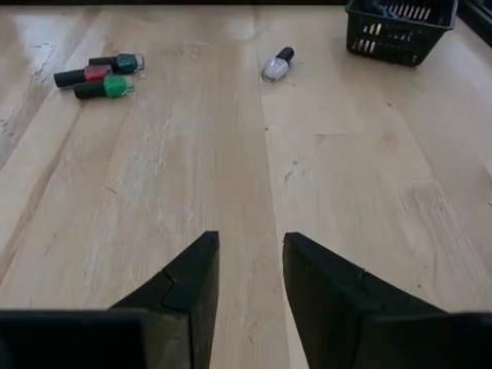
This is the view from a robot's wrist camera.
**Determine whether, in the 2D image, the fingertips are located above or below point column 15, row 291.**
above

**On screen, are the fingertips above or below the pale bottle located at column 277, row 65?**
below

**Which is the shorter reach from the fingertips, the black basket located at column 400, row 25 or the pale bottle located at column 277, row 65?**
the pale bottle

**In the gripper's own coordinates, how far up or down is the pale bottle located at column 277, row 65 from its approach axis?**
up by 0.053 m

